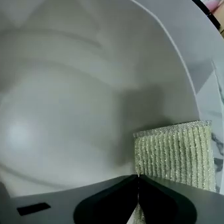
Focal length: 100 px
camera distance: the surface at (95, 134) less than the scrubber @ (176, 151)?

no

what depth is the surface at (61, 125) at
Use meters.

approx. 0.134 m

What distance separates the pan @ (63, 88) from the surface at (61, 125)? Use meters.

approx. 0.049 m

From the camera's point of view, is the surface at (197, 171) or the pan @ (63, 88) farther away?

the pan @ (63, 88)

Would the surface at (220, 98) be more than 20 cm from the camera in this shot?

no

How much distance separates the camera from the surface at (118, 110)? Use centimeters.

approx. 13.7 cm

